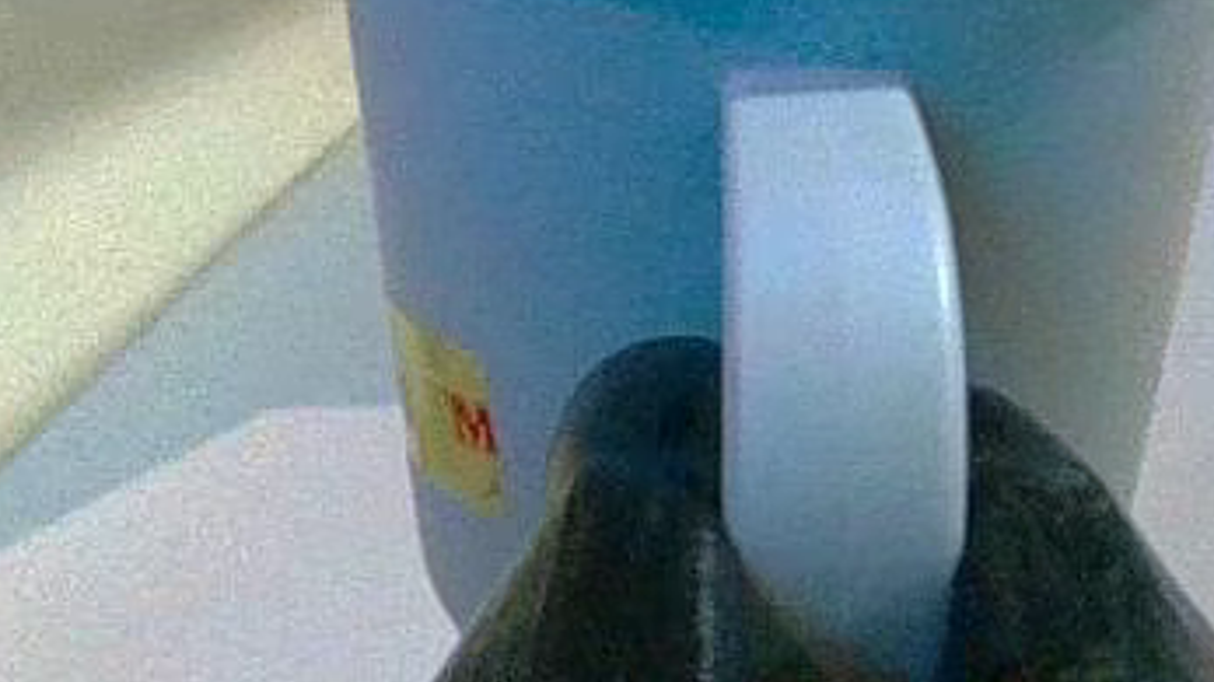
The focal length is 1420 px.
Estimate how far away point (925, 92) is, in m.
0.090
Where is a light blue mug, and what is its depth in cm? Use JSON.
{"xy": [792, 106], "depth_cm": 8.4}
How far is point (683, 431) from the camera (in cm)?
7.8
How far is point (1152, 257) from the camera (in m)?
0.115
